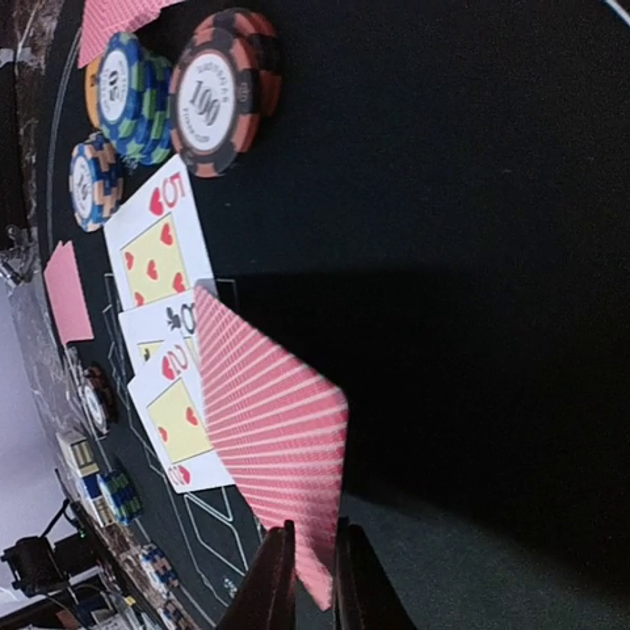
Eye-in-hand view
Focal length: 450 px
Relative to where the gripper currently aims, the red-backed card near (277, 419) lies 1cm left and 2cm up.
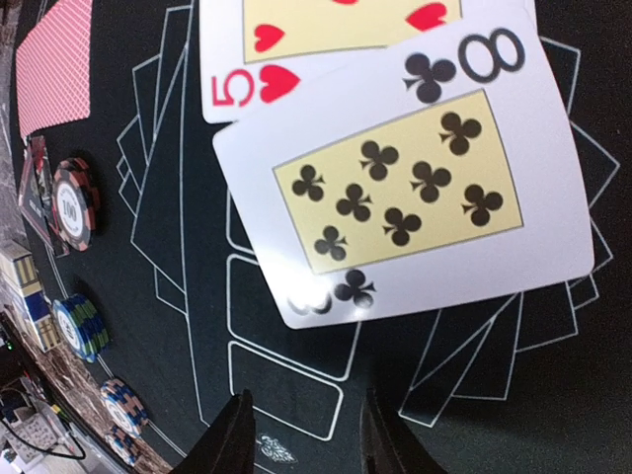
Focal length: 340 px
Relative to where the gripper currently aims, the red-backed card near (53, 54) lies 13cm left and 12cm up.
